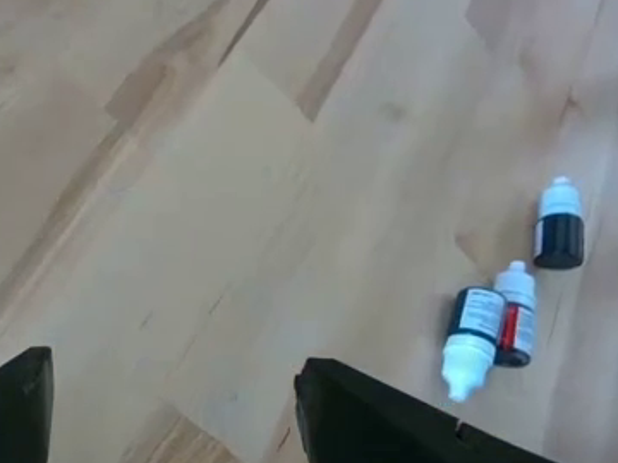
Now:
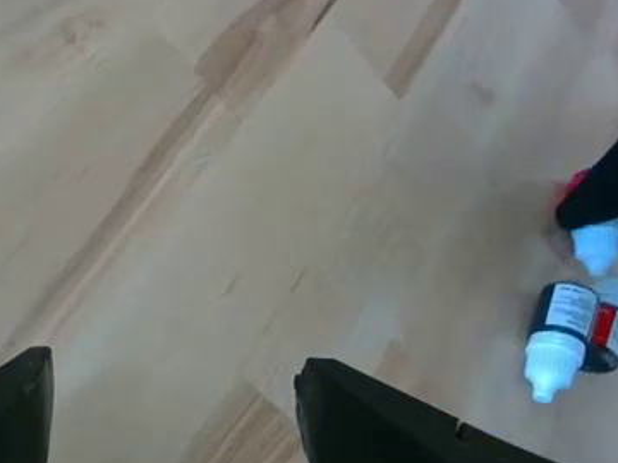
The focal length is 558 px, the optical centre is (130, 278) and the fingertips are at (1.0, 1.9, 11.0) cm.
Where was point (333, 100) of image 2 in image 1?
[246, 128]
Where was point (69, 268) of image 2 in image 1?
out of view
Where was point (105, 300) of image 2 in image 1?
[25, 336]
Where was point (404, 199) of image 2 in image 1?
[320, 217]
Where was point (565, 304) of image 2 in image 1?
[476, 308]
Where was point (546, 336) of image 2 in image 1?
[460, 339]
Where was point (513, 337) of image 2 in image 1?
[432, 339]
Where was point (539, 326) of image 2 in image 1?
[454, 329]
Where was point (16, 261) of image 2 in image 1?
out of view
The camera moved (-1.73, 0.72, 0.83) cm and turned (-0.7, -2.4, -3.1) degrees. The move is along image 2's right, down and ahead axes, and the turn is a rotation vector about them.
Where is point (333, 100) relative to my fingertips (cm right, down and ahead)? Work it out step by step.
Match in image 1: (246, 128)
Lens distortion: small
Without the rotation = (246, 128) rotated by (0.7, 2.4, 3.1) degrees = (279, 126)
Parallax in x = 279 − 333 = -54 px
Pixels from centre = 279 − 130 = 149 px
Depth = (focal length × move right − pixels from centre × move ahead) / parallax = (558 × (-1.73) − 149 × 0.83) / (-54) = (-965.34 − 123.67) / (-54) = -1089.01 / (-54) = 20.2 cm
Right of the camera = (x − centre x) × depth / focal length = (333 − 130) × 20.2 / 558 = 7.3 cm
Down from the camera = (y − centre y) × depth / focal length = (100 − 278) × 20.2 / 558 = -6.4 cm
From the fingertips = (right, down, depth) − fingertips = (7.3, -6.4, 20.2) − (1.0, 1.9, 11.0) = (6.3, -8.3, 9.2) cm
Between the fingers? no
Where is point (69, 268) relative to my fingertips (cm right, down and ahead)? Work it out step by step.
Match in image 1: out of view, so can't triangulate
Estimated depth ≈ 14.5 cm
Right of the camera = (x − centre x) × depth / focal length = (69 − 130) × 14.5 / 558 = -1.6 cm
Down from the camera = (y − centre y) × depth / focal length = (268 − 278) × 14.5 / 558 = -0.3 cm
From the fingertips = (right, down, depth) − fingertips = (-1.6, -0.3, 14.5) − (1.0, 1.9, 11.0) = (-2.6, -2.2, 3.5) cm
Between the fingers? no
